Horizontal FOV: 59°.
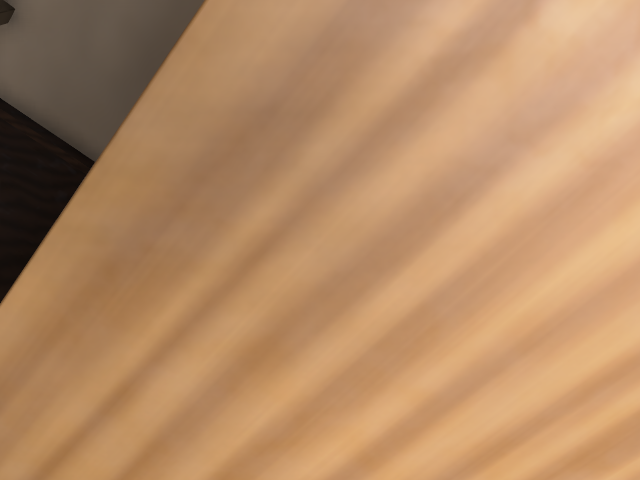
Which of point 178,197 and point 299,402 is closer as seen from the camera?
point 178,197

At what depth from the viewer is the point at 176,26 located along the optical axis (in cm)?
94.5

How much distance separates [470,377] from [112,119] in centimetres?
88.4

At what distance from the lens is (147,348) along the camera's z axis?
1.046ft

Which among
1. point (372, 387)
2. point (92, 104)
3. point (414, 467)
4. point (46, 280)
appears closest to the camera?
point (46, 280)

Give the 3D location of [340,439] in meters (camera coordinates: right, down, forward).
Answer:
(0.013, 0.125, 0.354)

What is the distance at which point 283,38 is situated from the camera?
0.784ft

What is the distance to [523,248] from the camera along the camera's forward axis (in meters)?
0.29

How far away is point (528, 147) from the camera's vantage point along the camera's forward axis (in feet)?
0.86

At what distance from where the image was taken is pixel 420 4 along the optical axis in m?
0.23

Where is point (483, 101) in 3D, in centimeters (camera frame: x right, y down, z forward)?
(7.3, -6.2, 25.2)

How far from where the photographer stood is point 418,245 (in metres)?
0.29

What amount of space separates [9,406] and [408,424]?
242 millimetres

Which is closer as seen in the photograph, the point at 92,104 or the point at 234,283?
the point at 234,283

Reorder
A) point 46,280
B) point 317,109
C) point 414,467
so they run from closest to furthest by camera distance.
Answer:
1. point 317,109
2. point 46,280
3. point 414,467

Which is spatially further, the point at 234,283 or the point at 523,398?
the point at 523,398

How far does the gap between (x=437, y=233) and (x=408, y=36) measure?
0.318 ft

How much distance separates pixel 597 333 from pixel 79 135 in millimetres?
966

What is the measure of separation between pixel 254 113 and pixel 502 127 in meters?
0.11

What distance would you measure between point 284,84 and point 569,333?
0.21 m

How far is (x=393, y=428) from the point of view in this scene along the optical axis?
1.145 feet

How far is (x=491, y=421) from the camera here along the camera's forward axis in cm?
34.6

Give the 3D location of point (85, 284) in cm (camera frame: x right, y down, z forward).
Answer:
(-12.4, 2.4, 29.8)
